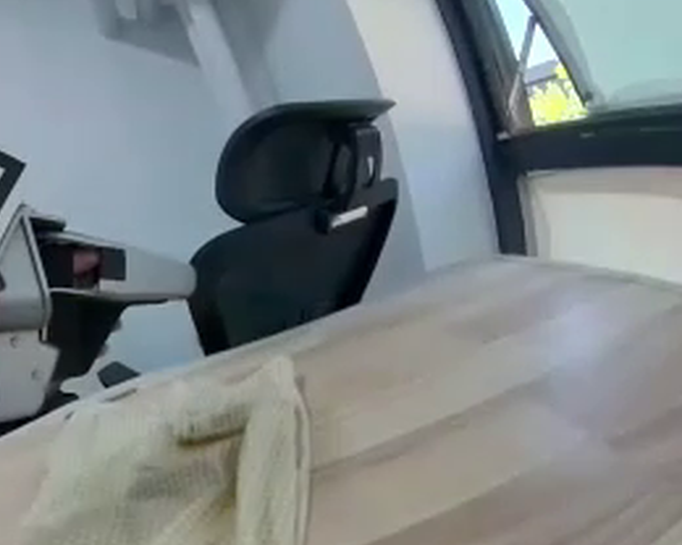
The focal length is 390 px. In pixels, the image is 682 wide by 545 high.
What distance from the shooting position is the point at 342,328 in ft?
1.72

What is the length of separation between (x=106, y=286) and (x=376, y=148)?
486 millimetres

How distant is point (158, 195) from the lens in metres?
1.79

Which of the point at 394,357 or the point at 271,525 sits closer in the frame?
the point at 271,525

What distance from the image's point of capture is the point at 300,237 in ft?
2.05

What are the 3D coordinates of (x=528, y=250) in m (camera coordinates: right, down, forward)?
(0.515, -0.078, 1.165)

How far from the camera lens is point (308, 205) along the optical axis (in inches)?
24.47

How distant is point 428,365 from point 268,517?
22.2 centimetres

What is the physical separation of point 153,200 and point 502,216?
1.44m

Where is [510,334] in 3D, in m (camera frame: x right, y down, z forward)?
(0.166, 0.052, 0.401)

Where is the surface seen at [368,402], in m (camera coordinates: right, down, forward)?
(0.026, 0.103, 0.323)

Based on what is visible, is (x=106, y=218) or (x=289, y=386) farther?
(x=106, y=218)

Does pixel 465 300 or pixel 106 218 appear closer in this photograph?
pixel 465 300

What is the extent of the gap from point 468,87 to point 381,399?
1015 mm

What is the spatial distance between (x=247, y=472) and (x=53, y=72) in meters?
2.16

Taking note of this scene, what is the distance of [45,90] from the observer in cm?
157.0

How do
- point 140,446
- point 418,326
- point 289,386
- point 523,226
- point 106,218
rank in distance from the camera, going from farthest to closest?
1. point 106,218
2. point 523,226
3. point 418,326
4. point 289,386
5. point 140,446

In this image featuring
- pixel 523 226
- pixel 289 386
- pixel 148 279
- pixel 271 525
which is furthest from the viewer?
pixel 523 226

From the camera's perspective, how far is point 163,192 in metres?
1.79

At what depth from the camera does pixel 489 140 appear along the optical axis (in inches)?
43.80

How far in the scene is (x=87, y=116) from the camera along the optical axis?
165.3 cm

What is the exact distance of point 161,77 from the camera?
5.856ft

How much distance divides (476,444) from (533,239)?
1.04 metres
